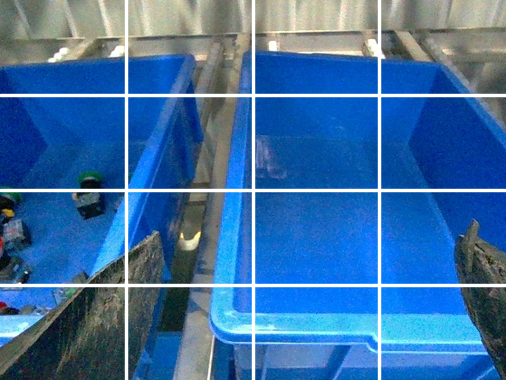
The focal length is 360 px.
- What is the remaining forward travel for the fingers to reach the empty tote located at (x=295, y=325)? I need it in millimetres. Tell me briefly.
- 83 mm in the pointing direction.
